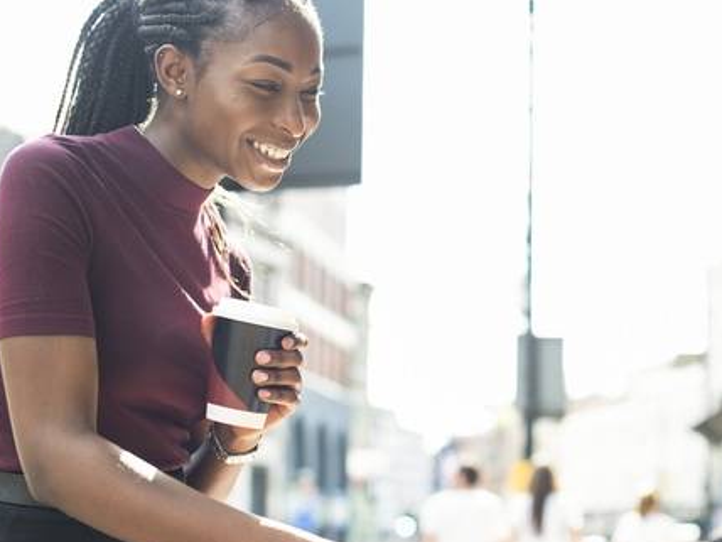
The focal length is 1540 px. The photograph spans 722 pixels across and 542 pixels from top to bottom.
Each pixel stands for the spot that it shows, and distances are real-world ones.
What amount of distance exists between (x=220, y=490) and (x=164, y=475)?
39 cm

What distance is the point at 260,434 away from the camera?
2431mm

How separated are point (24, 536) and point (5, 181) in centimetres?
50

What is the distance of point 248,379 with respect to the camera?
2.31m

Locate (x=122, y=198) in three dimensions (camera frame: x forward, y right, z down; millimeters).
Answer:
(2306, -355, -108)

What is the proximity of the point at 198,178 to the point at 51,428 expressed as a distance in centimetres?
55

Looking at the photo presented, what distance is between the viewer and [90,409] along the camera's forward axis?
83.7 inches

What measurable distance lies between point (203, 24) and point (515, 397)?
43.3ft

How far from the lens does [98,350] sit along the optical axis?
7.25ft

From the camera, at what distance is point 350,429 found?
66950 mm

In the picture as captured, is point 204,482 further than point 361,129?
No

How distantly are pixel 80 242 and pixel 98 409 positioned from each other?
0.79 ft

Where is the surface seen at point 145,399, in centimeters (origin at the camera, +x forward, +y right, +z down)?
(226, -31, 19)

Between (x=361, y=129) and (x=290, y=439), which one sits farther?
(x=290, y=439)

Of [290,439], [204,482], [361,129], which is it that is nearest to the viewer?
[204,482]

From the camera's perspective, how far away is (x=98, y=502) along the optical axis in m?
2.06

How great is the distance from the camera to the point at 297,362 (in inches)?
96.2

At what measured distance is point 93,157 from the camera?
90.7 inches

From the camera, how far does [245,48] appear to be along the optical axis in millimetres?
2415

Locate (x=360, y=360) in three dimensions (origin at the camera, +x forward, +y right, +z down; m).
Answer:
(48.18, -0.03, 2.80)

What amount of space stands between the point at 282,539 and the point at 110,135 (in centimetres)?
71

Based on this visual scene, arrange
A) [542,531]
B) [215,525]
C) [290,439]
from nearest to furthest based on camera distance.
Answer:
[215,525], [542,531], [290,439]
